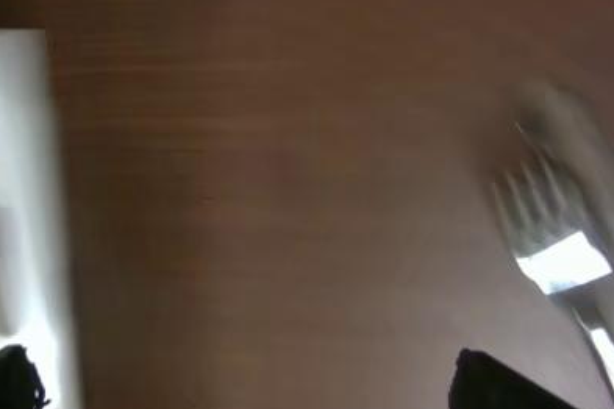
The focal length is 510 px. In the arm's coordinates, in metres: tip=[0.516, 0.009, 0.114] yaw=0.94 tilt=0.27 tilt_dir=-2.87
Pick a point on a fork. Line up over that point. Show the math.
Fork: at (538, 197)
Going straight down, the gripper lands at: (304, 202)
Error right in the picture ≈ 0.085 m
Error up in the picture ≈ 0.008 m
Picture right, in the arm's axes = (cos(yaw), sin(yaw)) = (cos(0.94), sin(0.94)) = (0.590, 0.808)
Picture up, in the arm's axes = (-sin(yaw), cos(yaw)) = (-0.808, 0.590)
Move = error right * picture right + error up * picture up = 0.085 * (0.590, 0.808) + 0.008 * (-0.808, 0.590) = (0.044, 0.073) m
New position = tip + move = (0.516, 0.009) + (0.044, 0.073) = (0.560, 0.082) m
Distance to move = sqrt(0.044^2 + 0.073^2) = 0.085 m
Lined up before moving (within 0.02 m)? 0.085 >= 0.02, so no
